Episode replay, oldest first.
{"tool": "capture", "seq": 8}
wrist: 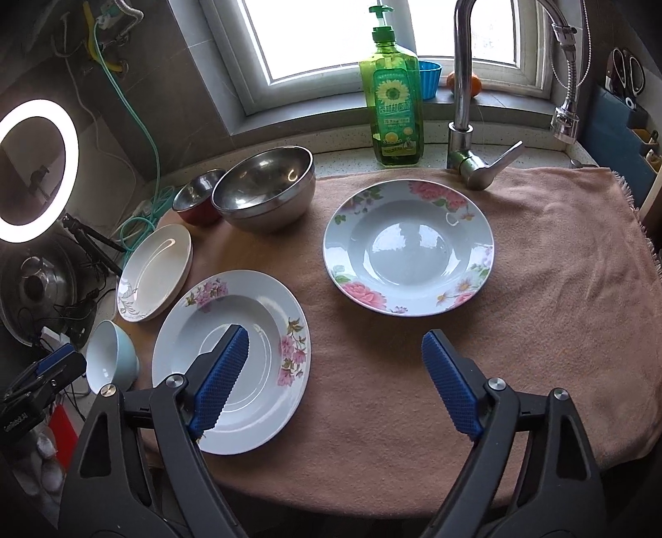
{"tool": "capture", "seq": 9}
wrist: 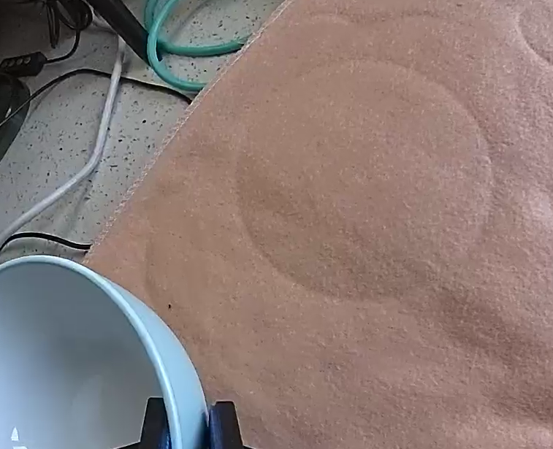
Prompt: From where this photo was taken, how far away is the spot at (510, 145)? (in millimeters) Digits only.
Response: 183

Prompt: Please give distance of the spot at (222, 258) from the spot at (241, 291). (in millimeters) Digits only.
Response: 19

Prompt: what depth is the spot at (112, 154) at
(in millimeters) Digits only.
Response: 294

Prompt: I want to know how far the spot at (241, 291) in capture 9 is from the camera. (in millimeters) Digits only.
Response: 197

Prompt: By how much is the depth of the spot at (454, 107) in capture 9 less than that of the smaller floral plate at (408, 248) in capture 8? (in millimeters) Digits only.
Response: 76

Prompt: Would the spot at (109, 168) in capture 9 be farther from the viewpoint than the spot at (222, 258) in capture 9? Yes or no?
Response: yes

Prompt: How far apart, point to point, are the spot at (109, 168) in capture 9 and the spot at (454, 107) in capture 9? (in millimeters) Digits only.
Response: 218

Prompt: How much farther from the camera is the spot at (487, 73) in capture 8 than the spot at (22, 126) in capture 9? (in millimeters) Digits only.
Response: 61

